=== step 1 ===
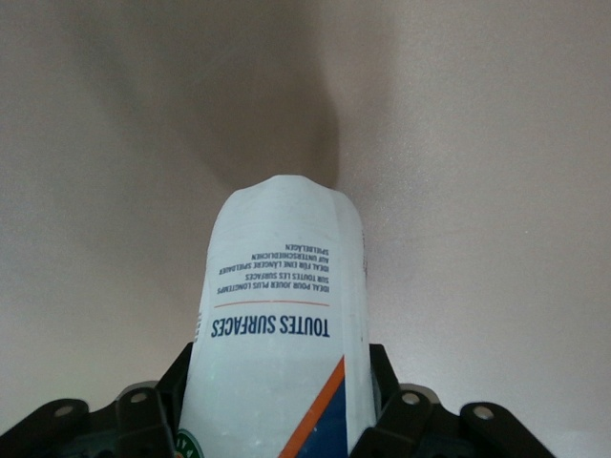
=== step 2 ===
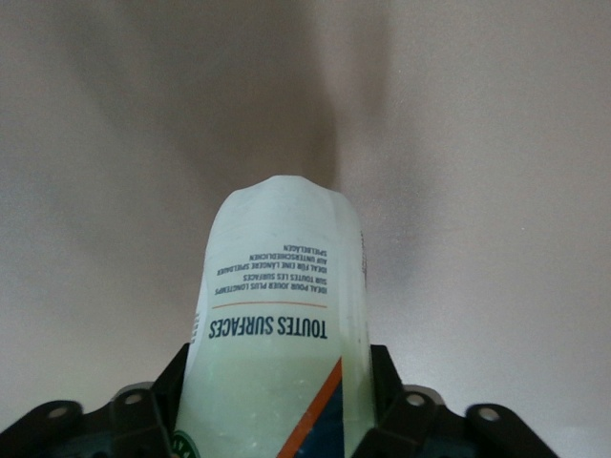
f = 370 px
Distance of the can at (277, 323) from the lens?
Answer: 11.0 cm.
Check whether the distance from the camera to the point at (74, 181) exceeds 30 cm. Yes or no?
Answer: No.
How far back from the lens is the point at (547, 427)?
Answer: 36.6 cm.
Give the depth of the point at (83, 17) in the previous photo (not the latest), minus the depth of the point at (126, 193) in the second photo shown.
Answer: -5.5 cm.
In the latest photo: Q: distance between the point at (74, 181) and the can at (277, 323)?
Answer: 17.5 cm.
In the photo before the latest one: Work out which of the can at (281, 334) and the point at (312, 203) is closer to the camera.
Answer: The can at (281, 334).
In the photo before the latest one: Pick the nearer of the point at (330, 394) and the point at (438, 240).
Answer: The point at (330, 394).
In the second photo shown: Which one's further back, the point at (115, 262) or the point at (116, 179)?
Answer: The point at (115, 262).
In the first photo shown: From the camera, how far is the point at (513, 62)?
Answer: 16.8 cm.
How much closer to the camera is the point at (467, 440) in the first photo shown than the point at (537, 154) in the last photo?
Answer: 9.6 cm.
